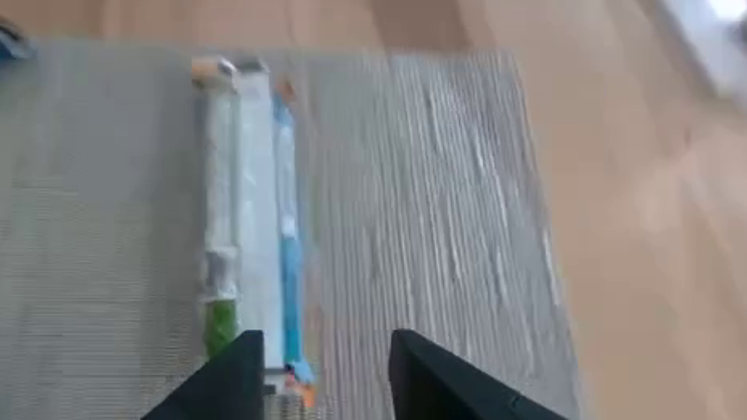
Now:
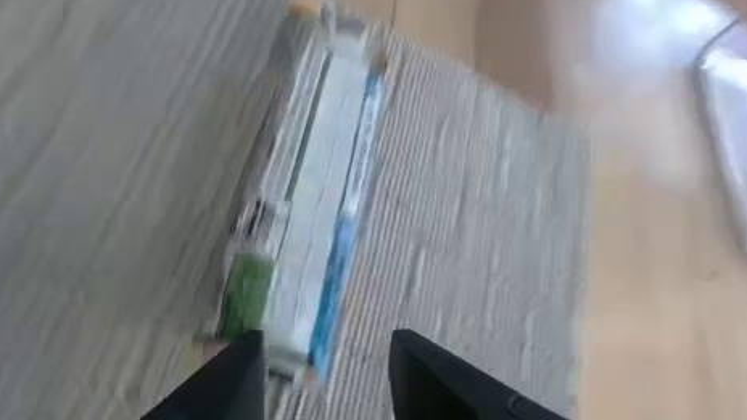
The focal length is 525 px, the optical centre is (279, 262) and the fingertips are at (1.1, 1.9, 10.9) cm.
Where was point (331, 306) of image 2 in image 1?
[297, 322]
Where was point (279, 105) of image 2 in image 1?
[206, 165]
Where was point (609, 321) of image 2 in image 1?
[579, 215]
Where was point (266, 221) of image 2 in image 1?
[221, 267]
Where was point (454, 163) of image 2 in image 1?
[384, 144]
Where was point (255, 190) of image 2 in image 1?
[204, 247]
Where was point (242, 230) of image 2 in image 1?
[205, 283]
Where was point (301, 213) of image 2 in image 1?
[248, 249]
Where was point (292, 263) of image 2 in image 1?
[251, 294]
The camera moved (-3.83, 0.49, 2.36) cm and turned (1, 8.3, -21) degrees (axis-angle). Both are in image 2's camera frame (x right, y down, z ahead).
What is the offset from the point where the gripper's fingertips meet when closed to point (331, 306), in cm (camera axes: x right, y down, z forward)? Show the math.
Same point in image 1: (297, 322)
Lens distortion: small
Corrected for the turn = (297, 322) rotated by (-1, -8.3, 21) degrees = (198, 320)
Parallax in x = 198 - 331 = -133 px
Pixels from centre = 198 - 279 = -81 px
Depth = (focal length * move right - pixels from centre * move ahead) / parallax = (525 * (-3.83) - (-81) * 2.36) / (-133) = (-2010.75 - (-191.16)) / (-133) = -1819.59 / (-133) = 13.7 cm
Right of the camera = (x - centre x) * depth / focal length = (331 - 279) * 13.7 / 525 = 1.4 cm
Down from the camera = (y - centre y) * depth / focal length = (306 - 262) * 13.7 / 525 = 1.1 cm
From the fingertips = (right, down, depth) - fingertips = (1.4, 1.1, 13.7) - (1.1, 1.9, 10.9) = (0.3, -0.8, 2.8) cm
Would the fingertips close on that exact spot? no
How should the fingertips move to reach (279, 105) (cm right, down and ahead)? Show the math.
Same point in image 1: (206, 165)
Lens distortion: small
Corrected for the turn = (206, 165) rotated by (-1, -8.3, 21) degrees = (168, 138)
Parallax in x = 168 - 279 = -111 px
Pixels from centre = 168 - 279 = -111 px
Depth = (focal length * move right - pixels from centre * move ahead) / parallax = (525 * (-3.83) - (-111) * 2.36) / (-111) = (-2010.75 - (-261.96)) / (-111) = -1748.79 / (-111) = 15.8 cm
Right of the camera = (x - centre x) * depth / focal length = (279 - 279) * 15.8 / 525 = 0.0 cm
Down from the camera = (y - centre y) * depth / focal length = (105 - 262) * 15.8 / 525 = -4.7 cm
From the fingertips = (right, down, depth) - fingertips = (0.0, -4.7, 15.8) - (1.1, 1.9, 10.9) = (-1.1, -6.6, 4.9) cm
Would the fingertips close on that exact spot? no
